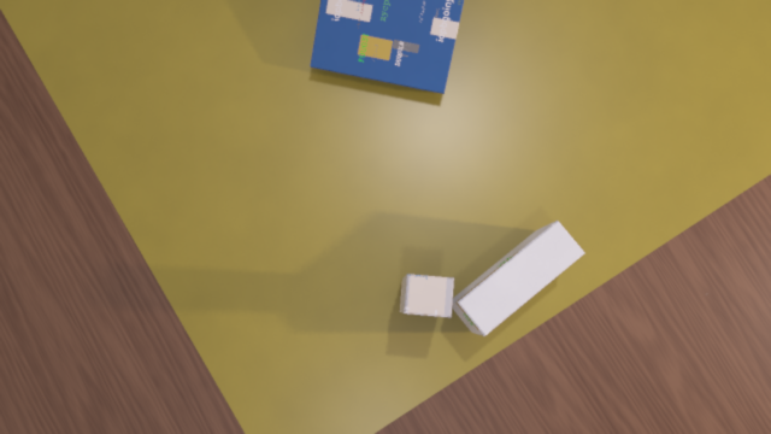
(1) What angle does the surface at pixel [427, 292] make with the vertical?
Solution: approx. 90 deg
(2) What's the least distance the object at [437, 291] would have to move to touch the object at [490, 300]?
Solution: approx. 5 mm
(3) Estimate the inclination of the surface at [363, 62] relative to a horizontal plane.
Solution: approx. 21 deg
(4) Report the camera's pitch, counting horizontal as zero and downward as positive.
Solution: approx. 82 deg
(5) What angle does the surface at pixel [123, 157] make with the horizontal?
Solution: approx. 0 deg
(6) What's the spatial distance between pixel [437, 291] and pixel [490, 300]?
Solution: approx. 35 mm
